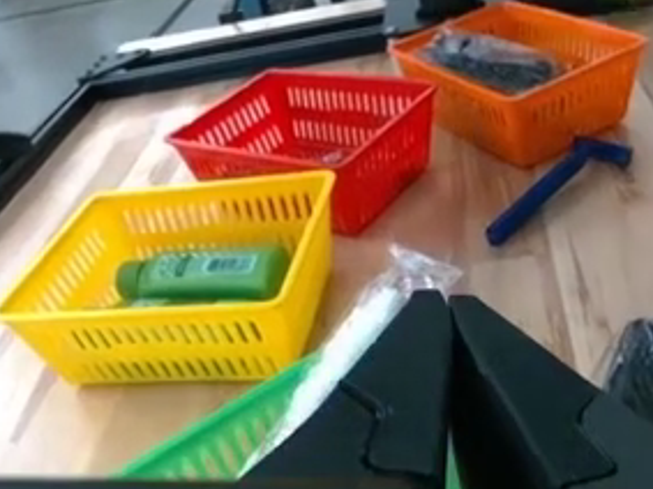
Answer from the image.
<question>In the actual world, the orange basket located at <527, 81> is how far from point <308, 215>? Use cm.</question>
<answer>17.8 centimetres.</answer>
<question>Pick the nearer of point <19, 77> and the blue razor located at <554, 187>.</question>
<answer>The blue razor located at <554, 187>.</answer>
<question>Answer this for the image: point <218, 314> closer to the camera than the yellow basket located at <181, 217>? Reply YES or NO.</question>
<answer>YES.</answer>
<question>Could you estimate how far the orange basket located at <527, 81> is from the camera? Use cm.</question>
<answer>47.7 centimetres.</answer>
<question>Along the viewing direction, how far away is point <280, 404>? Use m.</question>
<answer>0.280 metres.</answer>
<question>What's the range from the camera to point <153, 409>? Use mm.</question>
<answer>372 millimetres.</answer>
